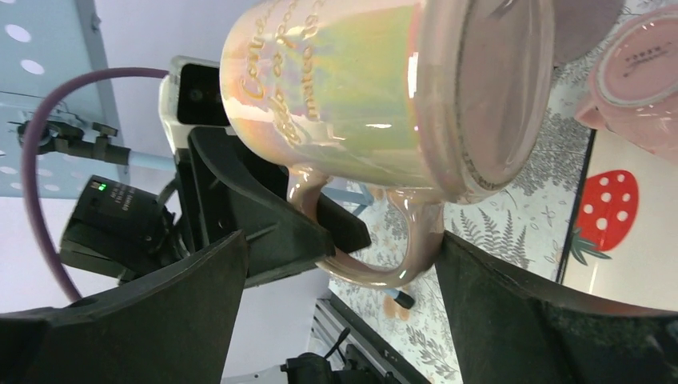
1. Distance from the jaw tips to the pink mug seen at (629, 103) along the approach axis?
69 millimetres
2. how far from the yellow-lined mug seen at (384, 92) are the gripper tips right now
75 millimetres
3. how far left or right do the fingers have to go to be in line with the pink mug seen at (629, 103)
150 millimetres to the right
